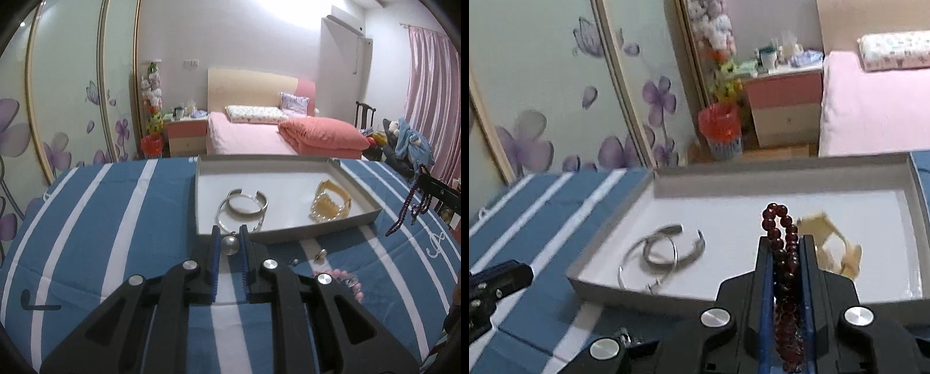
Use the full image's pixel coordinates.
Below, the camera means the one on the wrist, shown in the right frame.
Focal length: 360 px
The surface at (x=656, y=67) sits 194.0cm from the camera.
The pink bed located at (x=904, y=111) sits 113.9cm from the camera.
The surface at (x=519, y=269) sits 24.5cm from the camera.
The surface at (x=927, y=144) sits 92.7cm from the camera.
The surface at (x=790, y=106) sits 195.8cm from the camera.
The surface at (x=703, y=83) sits 238.3cm from the camera.
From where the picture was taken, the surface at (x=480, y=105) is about 93.4cm away.
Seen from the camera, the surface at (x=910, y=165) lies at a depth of 33.5cm.
